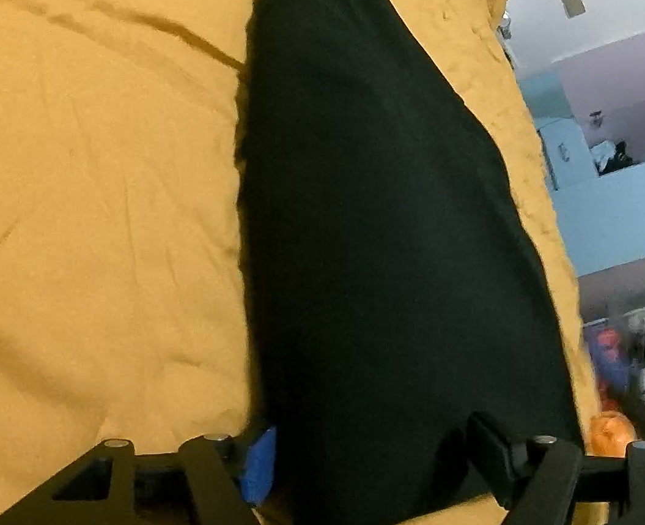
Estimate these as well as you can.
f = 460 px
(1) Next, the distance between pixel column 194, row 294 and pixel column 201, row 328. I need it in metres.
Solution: 0.014 m
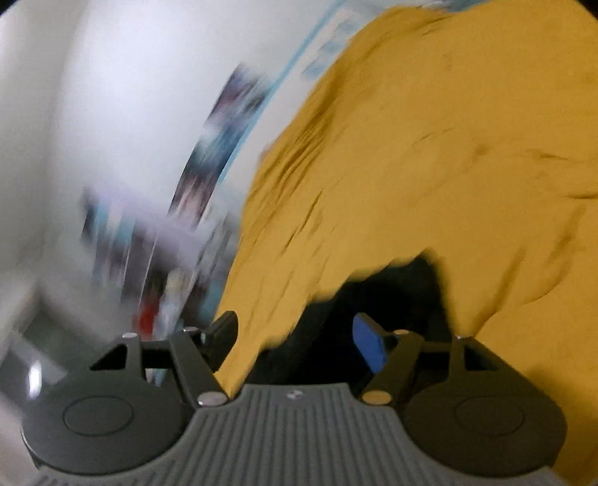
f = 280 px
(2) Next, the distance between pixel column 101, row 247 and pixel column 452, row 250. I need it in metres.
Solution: 3.052 m
